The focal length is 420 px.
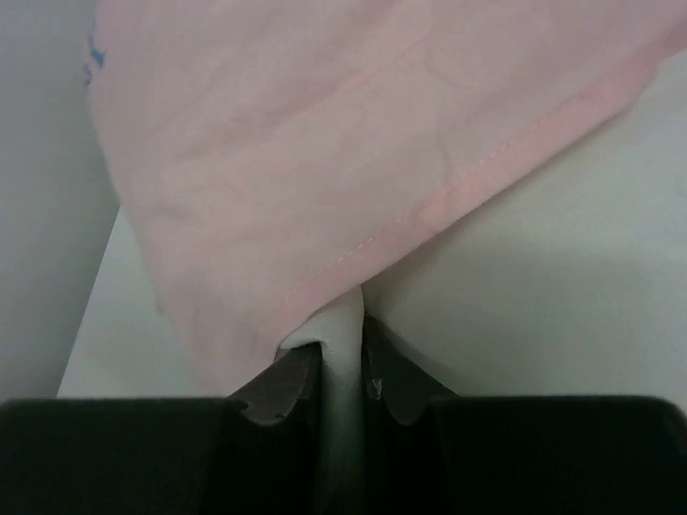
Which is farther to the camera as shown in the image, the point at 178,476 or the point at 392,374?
the point at 392,374

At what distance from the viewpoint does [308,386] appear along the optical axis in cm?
8.6

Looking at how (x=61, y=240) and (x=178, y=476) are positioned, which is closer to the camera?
(x=178, y=476)

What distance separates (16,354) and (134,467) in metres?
0.710

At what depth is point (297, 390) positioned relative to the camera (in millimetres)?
83

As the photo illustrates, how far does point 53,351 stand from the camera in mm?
606

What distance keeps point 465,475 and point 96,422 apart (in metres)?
0.029

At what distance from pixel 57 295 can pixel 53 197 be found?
139mm

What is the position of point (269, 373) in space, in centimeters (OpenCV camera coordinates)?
(-1.7, 2.5, 9.4)

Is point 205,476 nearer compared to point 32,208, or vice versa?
point 205,476

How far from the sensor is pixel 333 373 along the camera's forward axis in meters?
0.108

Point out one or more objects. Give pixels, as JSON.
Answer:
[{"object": "pink pillowcase", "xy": [322, 140]}]

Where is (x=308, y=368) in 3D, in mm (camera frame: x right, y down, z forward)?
(-9, 24, 96)

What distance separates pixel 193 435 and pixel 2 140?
0.661 m

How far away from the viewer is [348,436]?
0.341ft

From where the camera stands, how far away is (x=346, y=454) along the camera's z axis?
0.103 metres

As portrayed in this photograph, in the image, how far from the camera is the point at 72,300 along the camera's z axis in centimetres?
61.0

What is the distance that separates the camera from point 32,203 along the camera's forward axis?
0.553 metres
